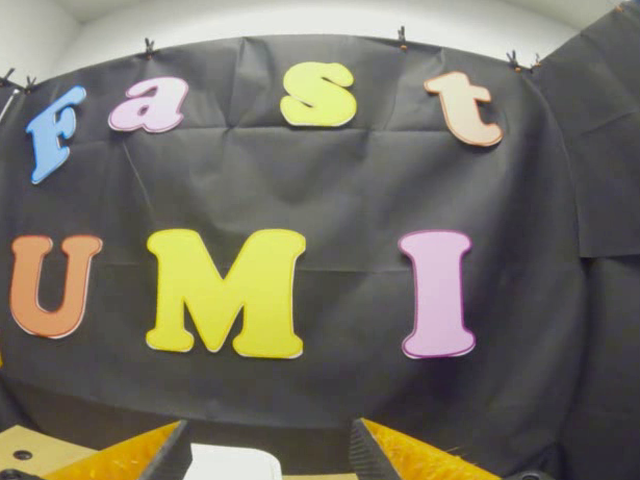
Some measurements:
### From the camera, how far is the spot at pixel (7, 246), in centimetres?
Approximately 62.5 centimetres.

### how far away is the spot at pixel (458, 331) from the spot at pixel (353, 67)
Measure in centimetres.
About 80.9 centimetres.

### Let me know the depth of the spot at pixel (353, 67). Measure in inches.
32.2 inches, roughly.

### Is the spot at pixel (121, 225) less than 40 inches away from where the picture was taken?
yes

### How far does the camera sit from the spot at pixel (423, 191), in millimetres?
Depth: 727 millimetres.

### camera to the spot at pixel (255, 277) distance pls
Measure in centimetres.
It's 67.7 centimetres away.

